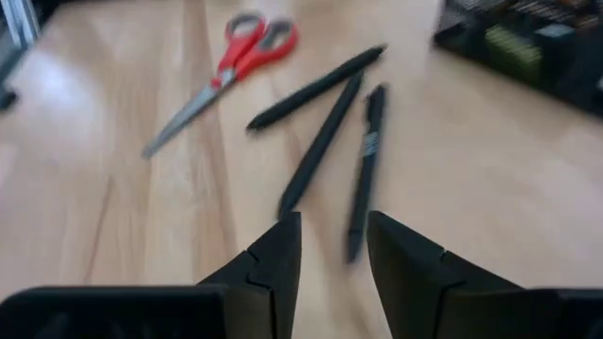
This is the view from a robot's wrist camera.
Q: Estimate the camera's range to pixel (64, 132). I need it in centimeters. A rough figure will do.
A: Roughly 22 centimeters from the viewpoint.
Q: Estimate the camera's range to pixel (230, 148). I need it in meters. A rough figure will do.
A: Looks like 0.20 meters.
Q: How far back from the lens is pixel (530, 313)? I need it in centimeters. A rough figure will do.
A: Roughly 4 centimeters from the viewpoint.
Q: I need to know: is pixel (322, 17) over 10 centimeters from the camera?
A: yes
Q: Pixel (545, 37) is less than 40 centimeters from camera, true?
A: yes
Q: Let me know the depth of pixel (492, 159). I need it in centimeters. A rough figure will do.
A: 18 centimeters.
